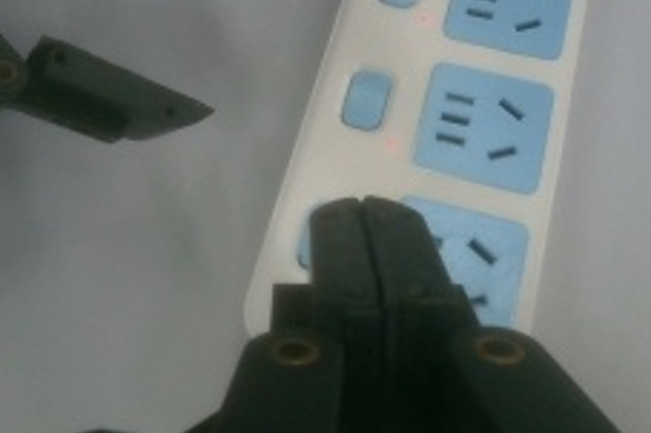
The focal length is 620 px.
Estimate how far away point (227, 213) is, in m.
0.20
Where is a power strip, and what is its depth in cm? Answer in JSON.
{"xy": [434, 121], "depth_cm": 17.1}
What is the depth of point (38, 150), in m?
0.21
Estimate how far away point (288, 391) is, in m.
0.07
